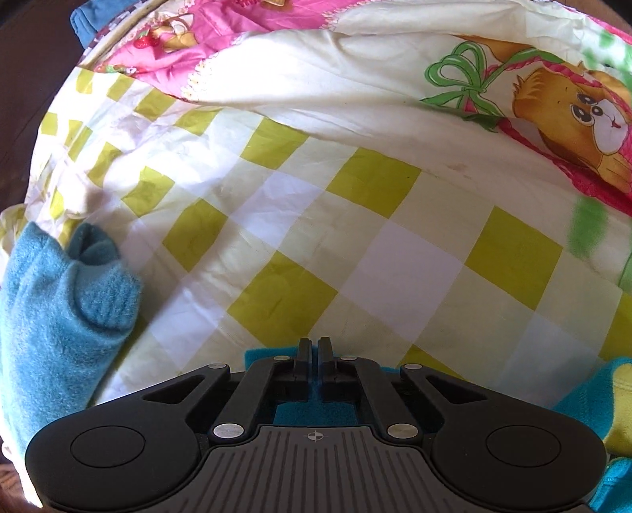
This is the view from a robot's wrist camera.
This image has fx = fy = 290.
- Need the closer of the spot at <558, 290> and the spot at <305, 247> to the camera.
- the spot at <558, 290>
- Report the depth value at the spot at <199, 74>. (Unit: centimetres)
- 30.7 cm
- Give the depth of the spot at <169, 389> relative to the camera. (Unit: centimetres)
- 6.7 cm
